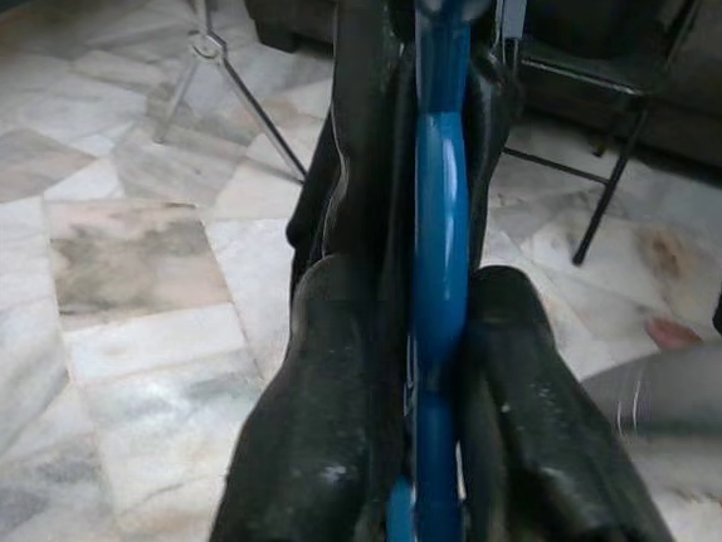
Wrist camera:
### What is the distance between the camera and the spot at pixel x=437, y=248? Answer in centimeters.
roughly 8 centimeters

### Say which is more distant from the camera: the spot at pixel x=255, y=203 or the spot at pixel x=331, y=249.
the spot at pixel x=255, y=203

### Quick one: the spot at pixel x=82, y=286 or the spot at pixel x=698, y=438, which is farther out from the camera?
the spot at pixel x=82, y=286

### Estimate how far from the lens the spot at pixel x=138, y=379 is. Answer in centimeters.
roughly 87 centimeters

